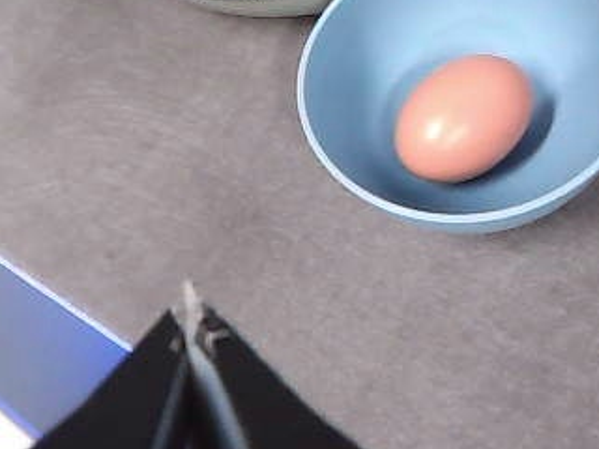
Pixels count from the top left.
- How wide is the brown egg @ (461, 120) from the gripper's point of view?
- 57 mm
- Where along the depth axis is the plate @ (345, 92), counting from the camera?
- 352 mm
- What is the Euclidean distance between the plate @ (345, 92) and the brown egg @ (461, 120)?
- 51 mm
